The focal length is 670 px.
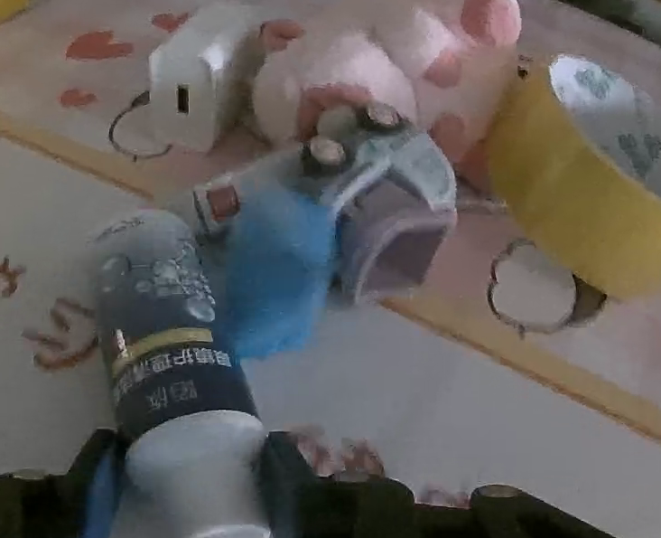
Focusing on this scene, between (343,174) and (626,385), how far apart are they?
11.6 cm

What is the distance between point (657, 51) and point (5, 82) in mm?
418

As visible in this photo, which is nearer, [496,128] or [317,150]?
[317,150]

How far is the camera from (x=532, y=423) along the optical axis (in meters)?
0.190

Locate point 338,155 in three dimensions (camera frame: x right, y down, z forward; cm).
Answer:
(0.3, -3.3, 19.5)

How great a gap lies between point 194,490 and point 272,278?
0.246ft

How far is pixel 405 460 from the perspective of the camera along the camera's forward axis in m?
0.176

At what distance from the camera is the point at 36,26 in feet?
1.060

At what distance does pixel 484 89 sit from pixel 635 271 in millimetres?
83

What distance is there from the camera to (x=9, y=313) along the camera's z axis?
18.8 cm

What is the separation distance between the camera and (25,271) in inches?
7.90

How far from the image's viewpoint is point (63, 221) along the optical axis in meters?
0.219

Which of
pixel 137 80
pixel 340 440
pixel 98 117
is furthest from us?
pixel 137 80

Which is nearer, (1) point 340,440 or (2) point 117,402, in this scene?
(2) point 117,402

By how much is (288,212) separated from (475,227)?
0.092 m

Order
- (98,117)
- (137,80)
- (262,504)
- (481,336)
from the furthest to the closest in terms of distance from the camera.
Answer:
(137,80) > (98,117) > (481,336) > (262,504)

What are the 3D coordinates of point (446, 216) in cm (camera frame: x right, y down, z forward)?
(3.6, -1.6, 20.4)

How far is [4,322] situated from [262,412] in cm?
8.3

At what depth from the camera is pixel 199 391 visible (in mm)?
127

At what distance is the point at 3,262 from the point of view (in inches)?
7.94

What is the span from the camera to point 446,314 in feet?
0.710

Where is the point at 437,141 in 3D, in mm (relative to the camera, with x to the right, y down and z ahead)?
(40, -46, 245)

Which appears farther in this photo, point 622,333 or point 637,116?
point 637,116
